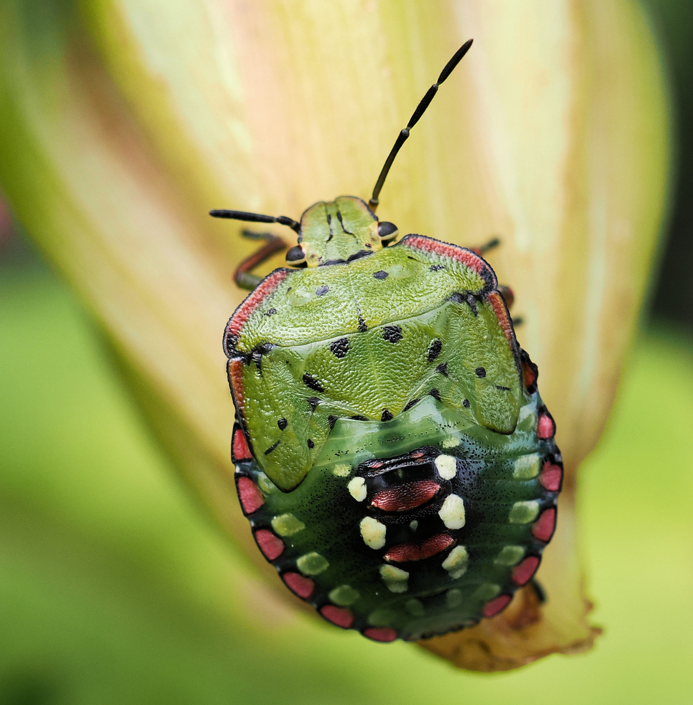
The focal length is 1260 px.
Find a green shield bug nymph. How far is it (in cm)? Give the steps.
Pixel: (389, 421)
Edge pixels: (334, 201), (440, 632)
Apparent size = sqrt((440 - 334)^2 + (632 - 201)^2) = 444 px
Physical size ≈ 1.1 cm
Distance from the camera = focal length * physical size / apparent size = 1260 * 1.1 / 444 = 3.1 cm
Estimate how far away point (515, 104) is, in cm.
3.1
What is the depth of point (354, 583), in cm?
3.1
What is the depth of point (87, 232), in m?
0.032
